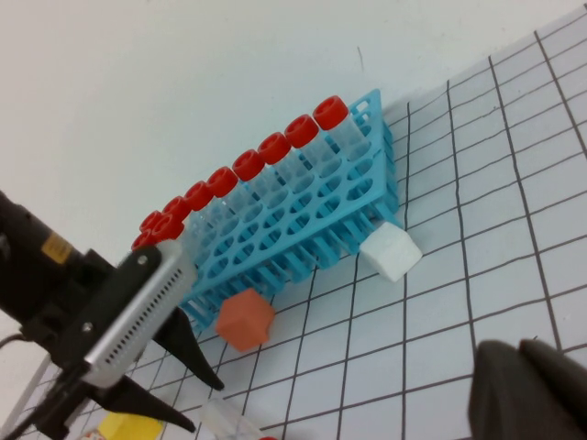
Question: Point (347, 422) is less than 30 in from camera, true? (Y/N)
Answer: Y

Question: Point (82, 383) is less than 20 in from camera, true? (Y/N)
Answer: Y

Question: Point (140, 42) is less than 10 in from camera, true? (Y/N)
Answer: N

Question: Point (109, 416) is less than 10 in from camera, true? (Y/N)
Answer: N

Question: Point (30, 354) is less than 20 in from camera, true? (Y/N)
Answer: N

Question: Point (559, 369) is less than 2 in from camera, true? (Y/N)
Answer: N

